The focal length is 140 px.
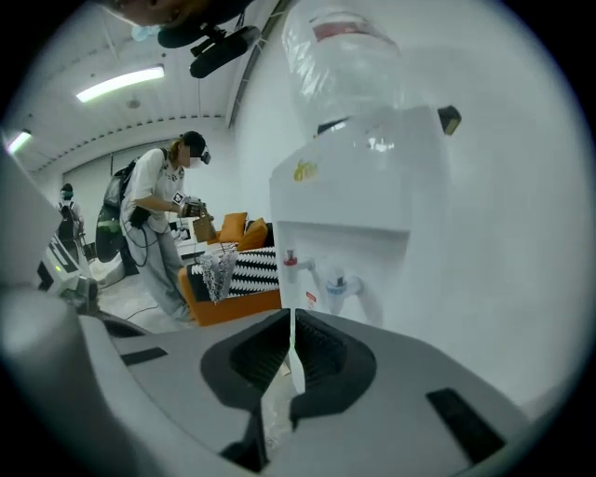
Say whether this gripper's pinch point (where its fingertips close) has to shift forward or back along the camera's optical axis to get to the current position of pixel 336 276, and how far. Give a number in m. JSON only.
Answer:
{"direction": "forward", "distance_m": 0.049}

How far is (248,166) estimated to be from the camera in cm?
161.9

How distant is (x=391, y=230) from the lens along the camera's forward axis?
0.103m

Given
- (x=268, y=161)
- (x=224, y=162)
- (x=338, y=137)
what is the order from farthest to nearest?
1. (x=224, y=162)
2. (x=268, y=161)
3. (x=338, y=137)

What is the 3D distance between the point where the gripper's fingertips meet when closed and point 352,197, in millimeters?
112

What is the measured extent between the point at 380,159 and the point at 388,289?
0.419 ft

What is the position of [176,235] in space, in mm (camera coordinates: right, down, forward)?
(-2360, -85, 2279)

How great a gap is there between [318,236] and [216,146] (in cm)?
317.8

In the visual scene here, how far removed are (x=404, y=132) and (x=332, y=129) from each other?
7.7 cm

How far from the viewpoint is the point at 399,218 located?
0.309ft

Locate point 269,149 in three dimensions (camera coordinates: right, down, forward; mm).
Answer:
(-221, -744, 1036)

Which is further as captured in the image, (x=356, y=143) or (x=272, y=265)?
(x=272, y=265)

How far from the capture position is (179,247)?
234.9 centimetres

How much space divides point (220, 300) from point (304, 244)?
1.748 ft

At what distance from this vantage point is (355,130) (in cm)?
10.5

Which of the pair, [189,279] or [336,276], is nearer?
[336,276]

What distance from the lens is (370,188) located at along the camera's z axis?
10.9 cm

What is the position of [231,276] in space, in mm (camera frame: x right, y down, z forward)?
(-292, 165, 589)

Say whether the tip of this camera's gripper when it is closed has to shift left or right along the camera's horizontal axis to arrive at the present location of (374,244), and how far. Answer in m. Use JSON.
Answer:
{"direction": "right", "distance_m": 0.093}

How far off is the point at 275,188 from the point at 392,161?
0.212 metres

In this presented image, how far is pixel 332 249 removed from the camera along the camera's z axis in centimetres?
20.8

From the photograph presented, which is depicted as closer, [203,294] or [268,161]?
[203,294]

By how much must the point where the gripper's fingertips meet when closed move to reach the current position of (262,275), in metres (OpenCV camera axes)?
(-0.158, 0.120, 0.549)

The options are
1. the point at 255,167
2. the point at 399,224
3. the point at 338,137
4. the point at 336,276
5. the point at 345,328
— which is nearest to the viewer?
the point at 345,328

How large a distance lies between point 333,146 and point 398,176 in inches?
2.98

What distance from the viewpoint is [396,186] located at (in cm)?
9.0

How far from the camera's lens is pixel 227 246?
1.629m
